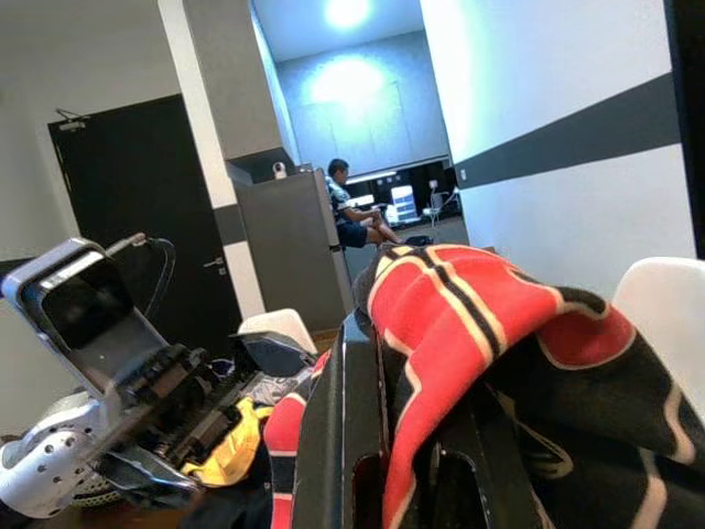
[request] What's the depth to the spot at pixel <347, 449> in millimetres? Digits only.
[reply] 66
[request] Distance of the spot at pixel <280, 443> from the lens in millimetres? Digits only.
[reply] 108
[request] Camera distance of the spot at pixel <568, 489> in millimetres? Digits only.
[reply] 94
